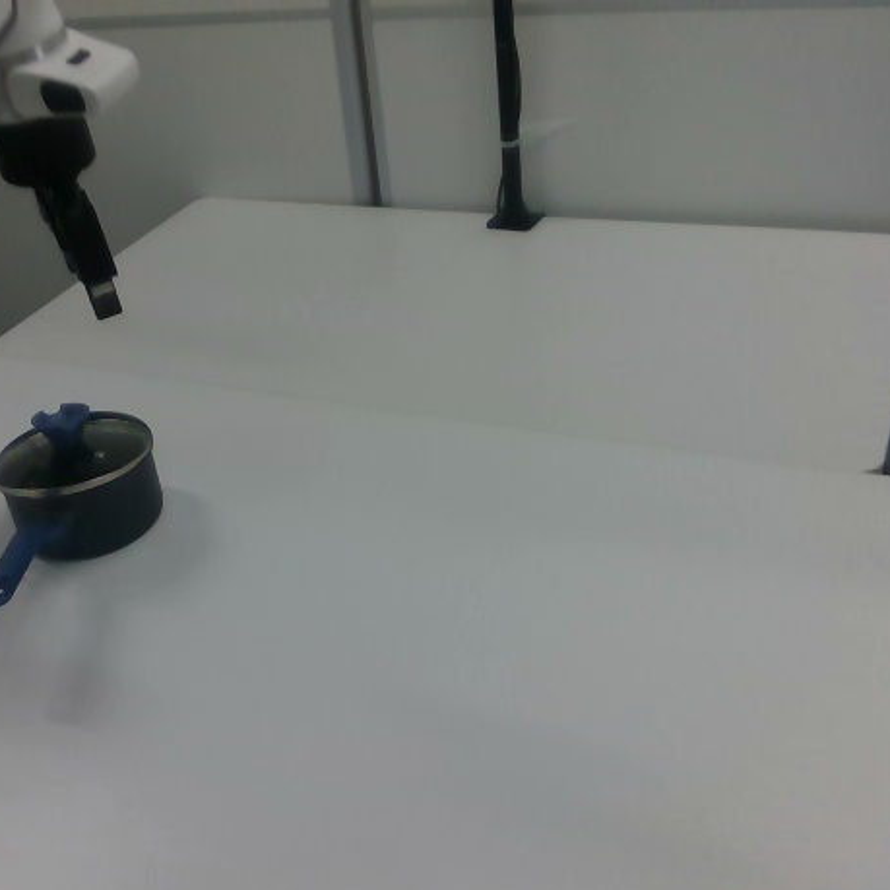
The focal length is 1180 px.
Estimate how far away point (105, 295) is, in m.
0.935
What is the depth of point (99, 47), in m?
0.852
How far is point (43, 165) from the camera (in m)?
0.879
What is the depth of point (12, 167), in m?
0.883
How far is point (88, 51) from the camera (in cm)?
84.6
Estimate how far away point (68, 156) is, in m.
0.883
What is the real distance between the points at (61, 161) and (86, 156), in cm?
2.3
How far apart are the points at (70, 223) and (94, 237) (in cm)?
2.0
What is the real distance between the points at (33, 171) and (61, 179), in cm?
2.0
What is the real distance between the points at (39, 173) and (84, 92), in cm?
8.7
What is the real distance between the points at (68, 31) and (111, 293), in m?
0.196
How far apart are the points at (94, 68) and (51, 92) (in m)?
0.034
